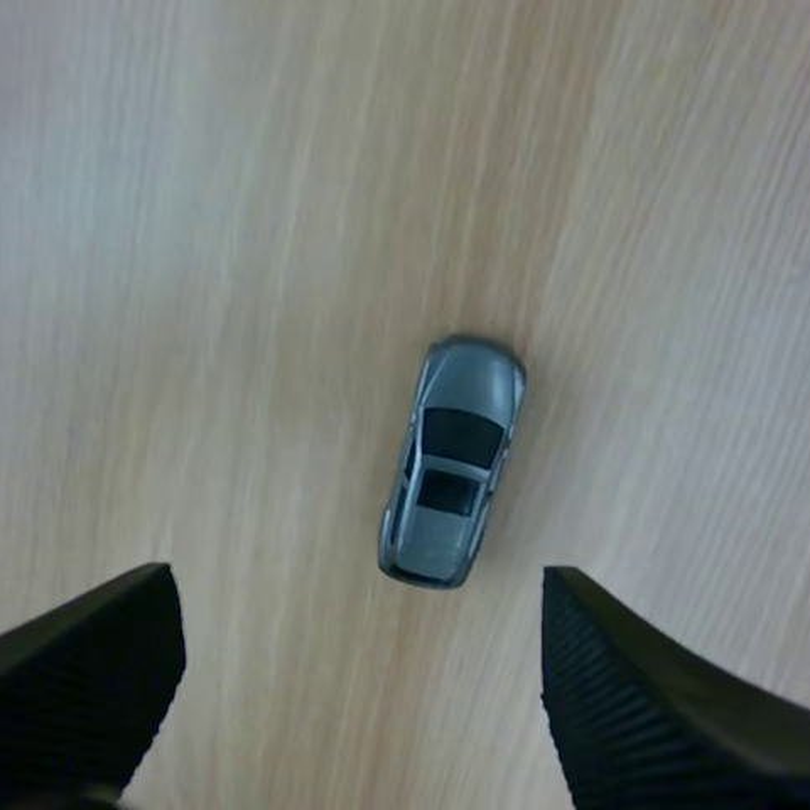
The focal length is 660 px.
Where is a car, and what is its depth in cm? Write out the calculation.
Pixel: (473, 380)
Edges: (419, 584), (484, 339)
Size in the image = sqrt((484 - 419)**2 + (584 - 339)**2) = 253 px
Real size ~ 6.5 cm
Distance = focal length * real size / size in the image = 660 * 6.5 / 253 = 17.0 cm
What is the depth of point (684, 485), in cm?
17.8
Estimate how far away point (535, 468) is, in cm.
17.9
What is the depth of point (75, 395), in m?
0.182
